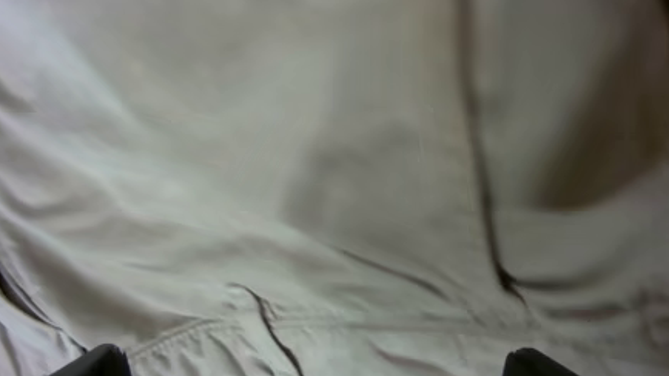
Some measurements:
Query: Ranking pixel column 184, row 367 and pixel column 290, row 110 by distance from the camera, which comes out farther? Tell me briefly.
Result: Looks like pixel column 184, row 367.
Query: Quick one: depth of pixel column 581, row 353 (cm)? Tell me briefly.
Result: 15.9 centimetres, roughly.
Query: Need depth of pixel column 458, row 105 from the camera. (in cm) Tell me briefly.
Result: It's 13.8 centimetres away.
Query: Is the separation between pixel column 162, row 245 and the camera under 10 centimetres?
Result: no
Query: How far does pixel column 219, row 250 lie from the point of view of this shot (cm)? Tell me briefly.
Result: The depth is 20.3 centimetres.
